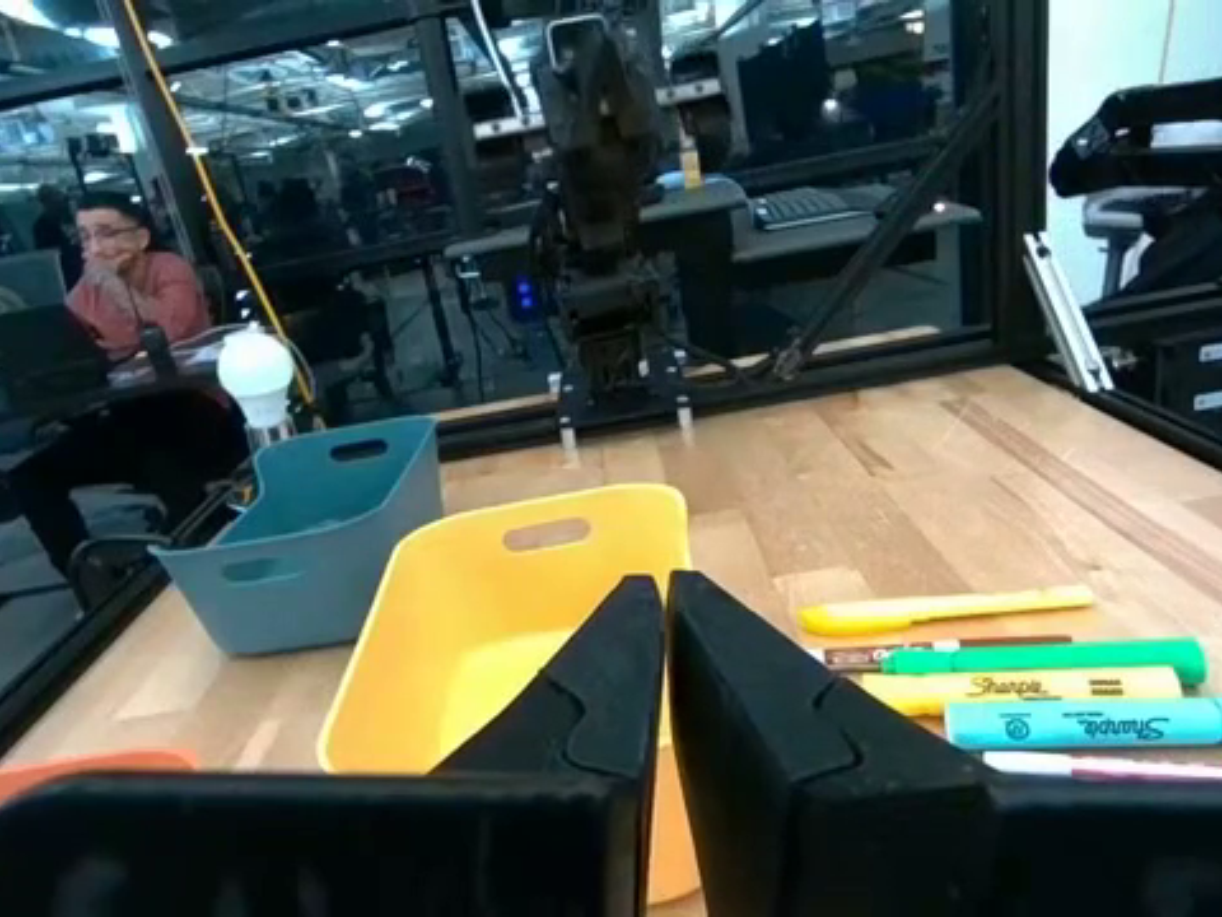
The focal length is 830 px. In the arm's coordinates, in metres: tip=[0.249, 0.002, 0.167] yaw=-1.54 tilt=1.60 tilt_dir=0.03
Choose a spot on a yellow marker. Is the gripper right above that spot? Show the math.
Yellow marker: pixel (920, 696)
Where the gripper would land: below the image
Error right in the image ≈ 0.098 m
Error up in the image ≈ 0.191 m
Image right, in the arm's axes = (cos(yaw), sin(yaw)) = (cos(-1.54), sin(-1.54)) = (0.031, -1.000)
Image up, in the arm's axes = (-sin(yaw), cos(yaw)) = (1.000, 0.031)
Move = error right × image right + error up × image up = 0.098 × (0.031, -1.000) + 0.191 × (1.000, 0.031) = (0.194, -0.092) m
Target = tip + move = (0.249, 0.002) + (0.194, -0.092) = (0.443, -0.090) m
Distance to move = √(0.194² + (-0.092)²) = 0.215 m
Lined up (within 0.02 m)? 0.215 ≥ 0.02, so no
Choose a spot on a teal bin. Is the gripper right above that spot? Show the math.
Teal bin: pixel (281, 584)
Where the gripper would land: below the image
Error right in the image ≈ -0.210 m
Error up in the image ≈ 0.320 m
Image right, in the arm's axes = (cos(yaw), sin(yaw)) = (cos(-1.54), sin(-1.54)) = (0.031, -1.000)
Image up, in the arm's axes = (-sin(yaw), cos(yaw)) = (1.000, 0.031)
Move = error right × image right + error up × image up = -0.210 × (0.031, -1.000) + 0.320 × (1.000, 0.031) = (0.313, 0.220) m
Target = tip + move = (0.249, 0.002) + (0.313, 0.220) = (0.562, 0.222) m
Distance to move = √(0.313² + 0.220²) = 0.383 m
Lined up (within 0.02 m)? 0.383 ≥ 0.02, so no
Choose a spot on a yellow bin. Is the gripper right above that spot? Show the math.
Yellow bin: pixel (500, 574)
Where the gripper would land: below the image
Error right in the image ≈ -0.083 m
Error up in the image ≈ 0.301 m
Image right, in the arm's axes = (cos(yaw), sin(yaw)) = (cos(-1.54), sin(-1.54)) = (0.031, -1.000)
Image up, in the arm's axes = (-sin(yaw), cos(yaw)) = (1.000, 0.031)
Move = error right × image right + error up × image up = -0.083 × (0.031, -1.000) + 0.301 × (1.000, 0.031) = (0.298, 0.092) m
Target = tip + move = (0.249, 0.002) + (0.298, 0.092) = (0.547, 0.094) m
Distance to move = √(0.298² + 0.092²) = 0.312 m
Lined up (within 0.02 m)? 0.312 ≥ 0.02, so no
